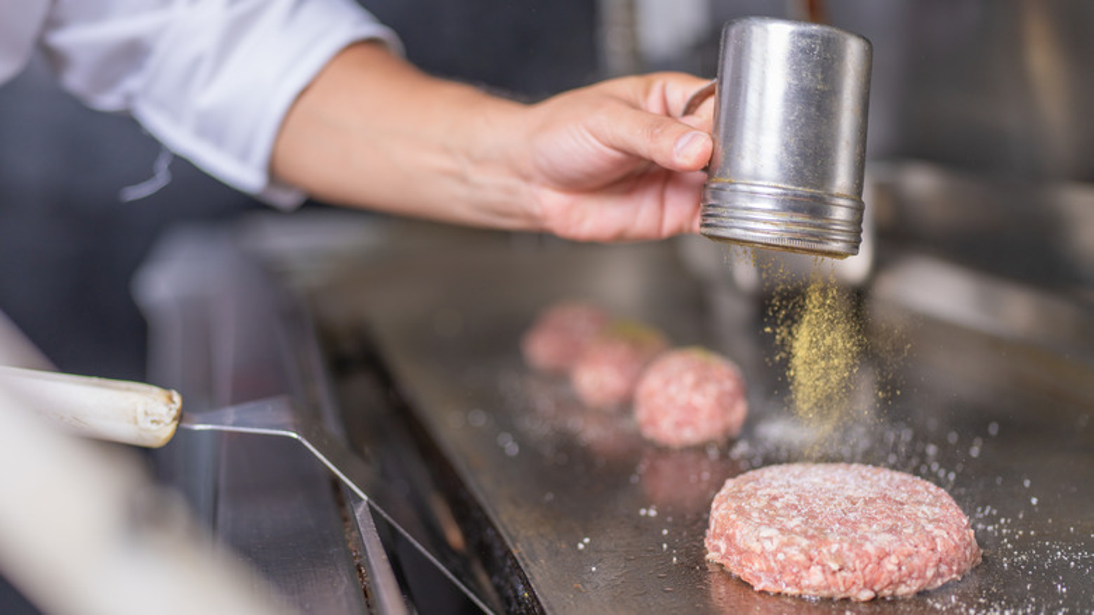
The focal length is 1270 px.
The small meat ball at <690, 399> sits 68.0 cm from the camera.
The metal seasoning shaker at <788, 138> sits 49.6 cm from the camera.
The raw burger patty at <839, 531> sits 51.6 cm from the camera.
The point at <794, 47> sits 49.0 cm from the camera.
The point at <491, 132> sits 66.7 cm from the camera.
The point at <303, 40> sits 72.1 cm from the camera.
